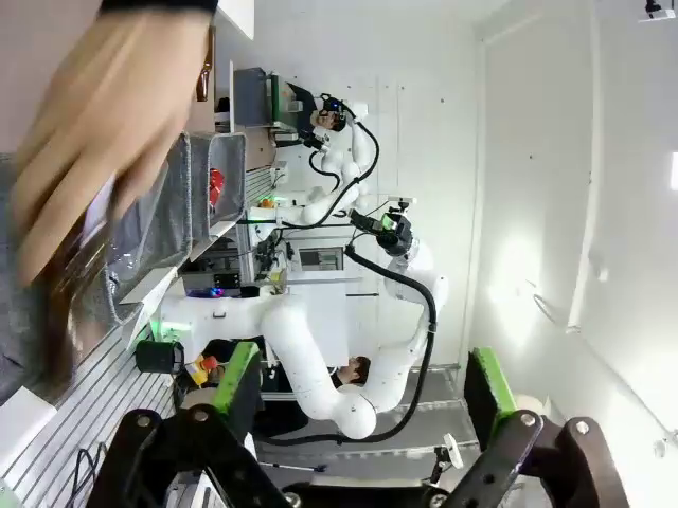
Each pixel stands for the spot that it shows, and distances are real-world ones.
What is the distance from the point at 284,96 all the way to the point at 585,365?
2587 millimetres

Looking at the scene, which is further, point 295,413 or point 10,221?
point 295,413

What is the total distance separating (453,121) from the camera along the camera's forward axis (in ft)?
11.824

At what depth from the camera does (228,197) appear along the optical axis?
39.17 inches

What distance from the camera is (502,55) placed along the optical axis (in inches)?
119.03

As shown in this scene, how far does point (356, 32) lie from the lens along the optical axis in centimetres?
329.4

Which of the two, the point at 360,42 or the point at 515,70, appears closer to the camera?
the point at 515,70

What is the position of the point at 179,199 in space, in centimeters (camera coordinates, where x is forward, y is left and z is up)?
(62.2, 27.6, 10.4)

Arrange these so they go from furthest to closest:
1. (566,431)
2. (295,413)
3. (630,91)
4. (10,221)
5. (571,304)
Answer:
(295,413) → (571,304) → (630,91) → (10,221) → (566,431)

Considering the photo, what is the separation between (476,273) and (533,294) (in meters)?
1.246

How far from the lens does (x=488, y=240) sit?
146.75 inches

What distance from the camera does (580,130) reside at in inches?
83.61

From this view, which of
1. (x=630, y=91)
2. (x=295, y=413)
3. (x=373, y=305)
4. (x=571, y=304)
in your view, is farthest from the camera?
(x=373, y=305)

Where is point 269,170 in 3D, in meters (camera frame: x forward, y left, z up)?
(2.576, 0.477, 0.612)

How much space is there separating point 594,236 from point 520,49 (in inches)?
69.78

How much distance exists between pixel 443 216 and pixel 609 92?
2295 millimetres

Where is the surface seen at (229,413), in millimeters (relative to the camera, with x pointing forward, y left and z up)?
(109, 34, -47)

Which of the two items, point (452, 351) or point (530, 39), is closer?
point (530, 39)

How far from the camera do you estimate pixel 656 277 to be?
152.5 cm

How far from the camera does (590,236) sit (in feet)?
6.916

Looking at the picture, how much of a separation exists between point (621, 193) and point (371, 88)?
250.7 centimetres

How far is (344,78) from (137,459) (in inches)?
150.64

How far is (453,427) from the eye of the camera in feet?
10.899
